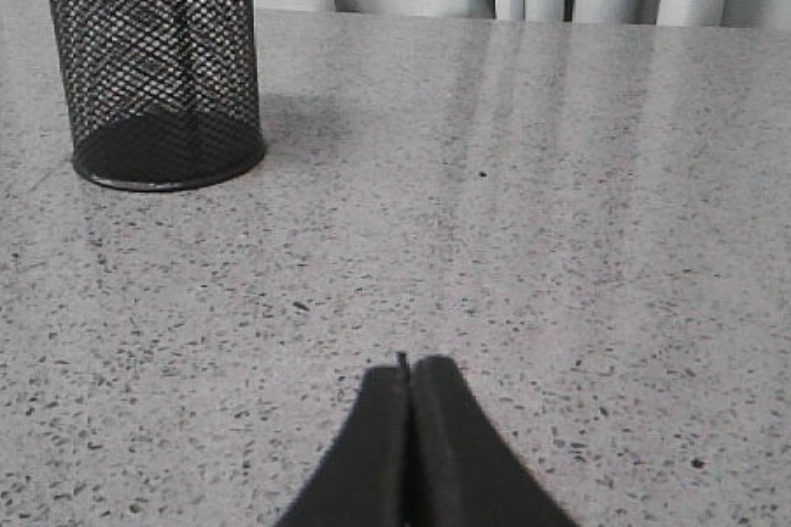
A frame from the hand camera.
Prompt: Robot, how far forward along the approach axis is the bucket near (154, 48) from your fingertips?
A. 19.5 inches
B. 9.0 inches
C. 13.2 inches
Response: B

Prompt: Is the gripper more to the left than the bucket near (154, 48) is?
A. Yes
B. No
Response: B

